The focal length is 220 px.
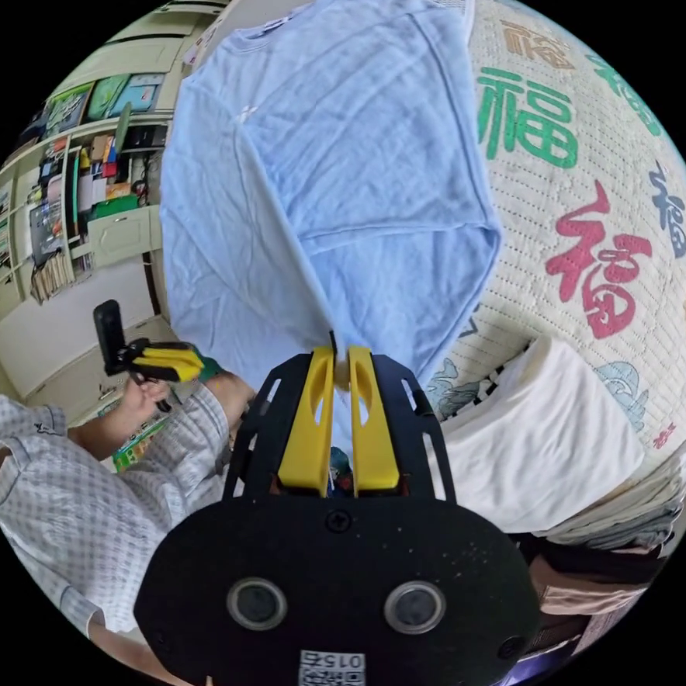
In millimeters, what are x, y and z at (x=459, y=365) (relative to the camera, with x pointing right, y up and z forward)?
(144, -26, 244)

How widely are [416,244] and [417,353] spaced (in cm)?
12.7

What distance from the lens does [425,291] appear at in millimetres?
226

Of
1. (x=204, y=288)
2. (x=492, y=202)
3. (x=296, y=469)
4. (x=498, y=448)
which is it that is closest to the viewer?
(x=296, y=469)

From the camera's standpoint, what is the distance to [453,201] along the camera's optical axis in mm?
166

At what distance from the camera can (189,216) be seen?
33.6cm

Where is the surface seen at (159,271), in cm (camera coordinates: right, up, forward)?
(-226.7, 93.1, 205.2)

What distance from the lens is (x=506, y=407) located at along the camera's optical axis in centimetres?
18.4

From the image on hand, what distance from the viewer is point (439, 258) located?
0.671ft

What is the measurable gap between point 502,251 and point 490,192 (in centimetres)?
6.0

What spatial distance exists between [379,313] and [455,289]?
0.091 meters

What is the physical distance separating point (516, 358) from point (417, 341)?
117 millimetres

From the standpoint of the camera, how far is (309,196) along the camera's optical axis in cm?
22.3

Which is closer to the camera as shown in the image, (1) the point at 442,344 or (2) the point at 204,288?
(1) the point at 442,344

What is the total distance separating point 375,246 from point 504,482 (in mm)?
377

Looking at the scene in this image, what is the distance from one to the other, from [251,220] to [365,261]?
0.183 m

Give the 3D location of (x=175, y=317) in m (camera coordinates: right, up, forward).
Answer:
(-0.496, 0.085, 0.533)

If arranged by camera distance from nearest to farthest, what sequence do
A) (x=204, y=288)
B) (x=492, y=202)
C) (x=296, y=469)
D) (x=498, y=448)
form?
(x=296, y=469), (x=492, y=202), (x=498, y=448), (x=204, y=288)

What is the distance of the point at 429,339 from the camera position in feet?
0.801

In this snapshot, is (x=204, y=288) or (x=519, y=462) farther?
(x=204, y=288)

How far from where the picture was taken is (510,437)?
20.2 cm

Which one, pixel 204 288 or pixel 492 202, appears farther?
pixel 204 288

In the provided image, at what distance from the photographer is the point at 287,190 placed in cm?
23.1
